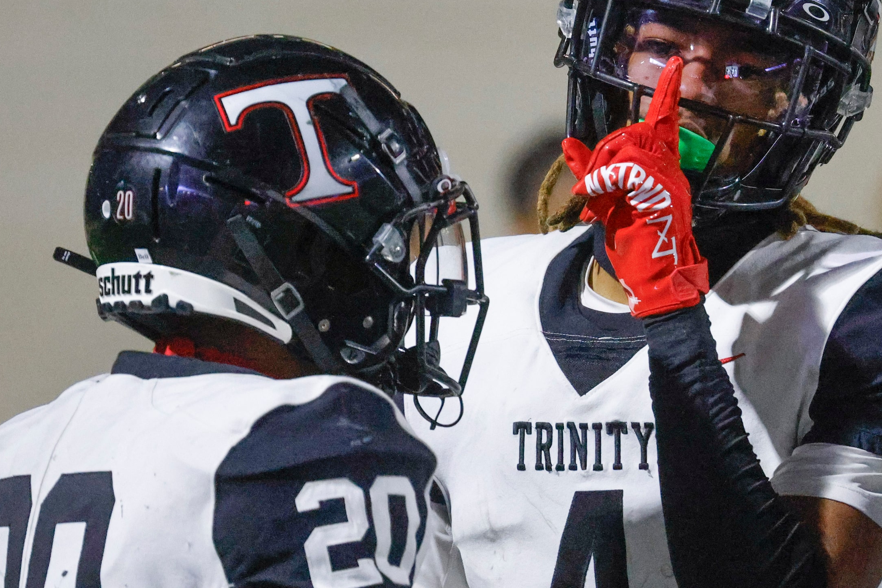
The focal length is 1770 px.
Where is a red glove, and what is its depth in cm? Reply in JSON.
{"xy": [644, 205], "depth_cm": 139.1}
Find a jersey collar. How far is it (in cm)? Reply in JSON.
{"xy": [170, 366], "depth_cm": 125.0}
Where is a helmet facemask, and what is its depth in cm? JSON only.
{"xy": [726, 90], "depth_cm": 150.8}
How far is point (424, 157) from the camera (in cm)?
137.3
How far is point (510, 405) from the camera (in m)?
1.516
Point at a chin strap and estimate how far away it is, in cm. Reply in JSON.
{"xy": [284, 298], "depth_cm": 127.8}
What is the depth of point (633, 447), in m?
1.465
